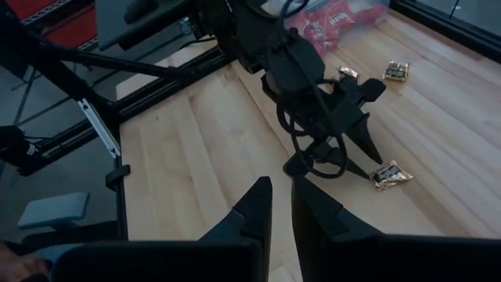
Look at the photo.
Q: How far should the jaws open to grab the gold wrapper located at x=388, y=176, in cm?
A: 3.0 cm
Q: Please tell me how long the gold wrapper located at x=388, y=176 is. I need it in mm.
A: 44 mm
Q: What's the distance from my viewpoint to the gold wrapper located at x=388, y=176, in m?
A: 0.374 m
